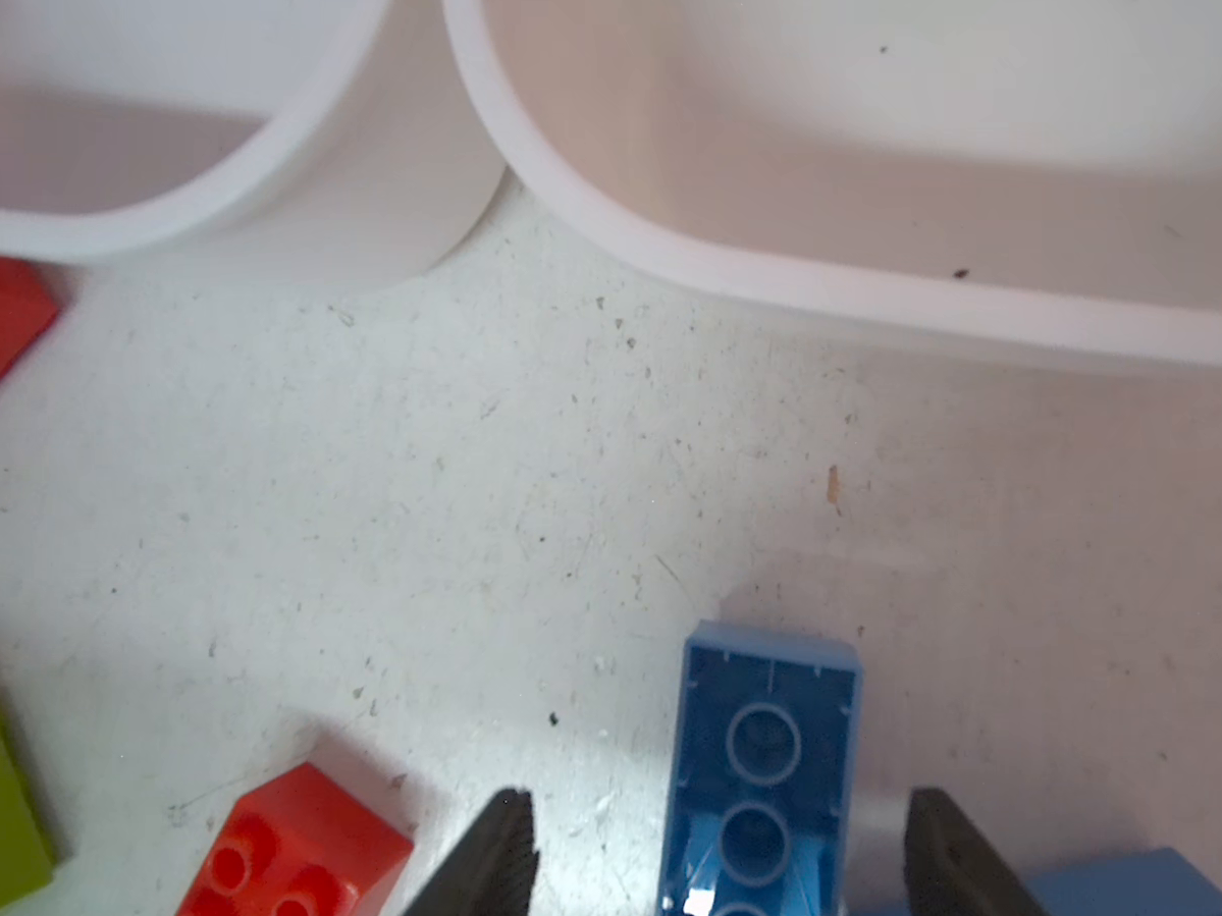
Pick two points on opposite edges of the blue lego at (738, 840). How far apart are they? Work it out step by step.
Physical size ~ 3.2 cm
Edges: (665, 832), (843, 852)
Apparent size = sqrt((843 - 665)**2 + (852 - 832)**2) = 179 px
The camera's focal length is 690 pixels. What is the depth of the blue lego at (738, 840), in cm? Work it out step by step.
Distance from the camera = focal length * physical size / apparent size = 690 * 3.2 / 179 = 12.3 cm
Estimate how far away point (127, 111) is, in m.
0.170
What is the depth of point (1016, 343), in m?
0.080
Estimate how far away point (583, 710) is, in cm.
14.8
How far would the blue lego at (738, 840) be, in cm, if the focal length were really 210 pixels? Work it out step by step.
Distance from the camera = focal length * physical size / apparent size = 210 * 3.2 / 179 = 3.8 cm
